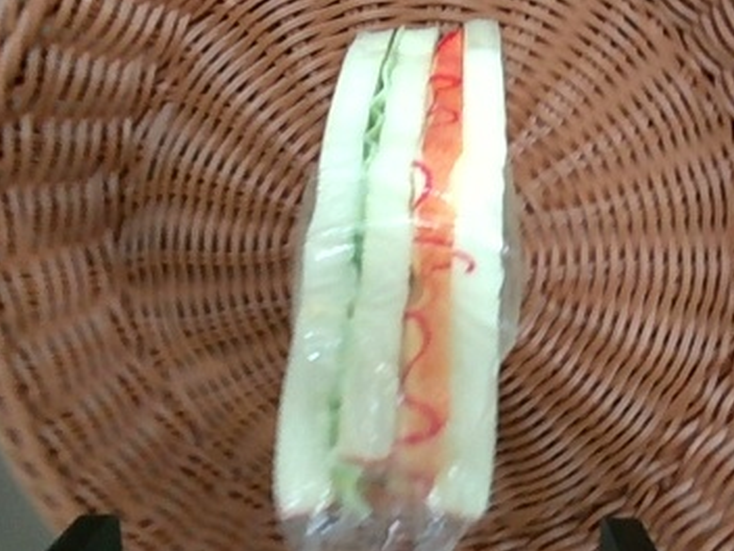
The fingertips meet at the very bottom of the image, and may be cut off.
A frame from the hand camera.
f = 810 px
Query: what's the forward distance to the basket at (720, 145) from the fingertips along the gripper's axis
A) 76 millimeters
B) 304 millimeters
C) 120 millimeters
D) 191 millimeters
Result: C)
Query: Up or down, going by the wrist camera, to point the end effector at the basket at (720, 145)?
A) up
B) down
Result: A)
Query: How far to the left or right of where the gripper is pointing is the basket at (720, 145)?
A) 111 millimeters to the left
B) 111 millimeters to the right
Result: B)
